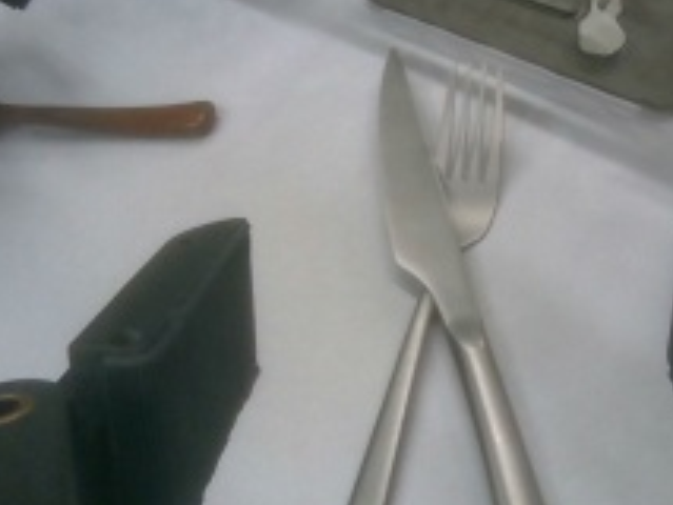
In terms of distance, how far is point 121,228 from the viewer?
0.897 feet

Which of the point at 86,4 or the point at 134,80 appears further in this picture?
the point at 86,4

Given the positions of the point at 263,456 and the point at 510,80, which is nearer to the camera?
the point at 263,456

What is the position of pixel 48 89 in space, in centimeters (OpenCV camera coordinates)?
(-13.5, -7.8, 33.5)

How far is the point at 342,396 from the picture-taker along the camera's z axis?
208 mm

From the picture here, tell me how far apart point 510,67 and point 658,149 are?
0.066m

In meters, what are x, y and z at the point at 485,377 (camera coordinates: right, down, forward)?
(0.042, 0.035, 0.191)

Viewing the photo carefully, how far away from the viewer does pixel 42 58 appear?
0.350m

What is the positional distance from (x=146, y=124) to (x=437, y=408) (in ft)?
0.572

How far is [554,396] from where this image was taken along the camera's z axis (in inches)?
7.40

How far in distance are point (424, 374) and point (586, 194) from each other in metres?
0.079

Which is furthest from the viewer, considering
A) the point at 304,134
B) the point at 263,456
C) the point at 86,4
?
the point at 86,4

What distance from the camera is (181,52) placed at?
32.1cm

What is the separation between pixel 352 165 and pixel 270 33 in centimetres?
9.4

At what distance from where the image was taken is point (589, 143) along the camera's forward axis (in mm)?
227

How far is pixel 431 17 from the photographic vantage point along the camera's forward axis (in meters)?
0.272

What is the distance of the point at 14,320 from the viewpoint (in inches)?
10.47

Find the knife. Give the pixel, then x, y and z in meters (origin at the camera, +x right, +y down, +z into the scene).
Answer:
[428, 219], at (0.031, -0.011, 0.225)
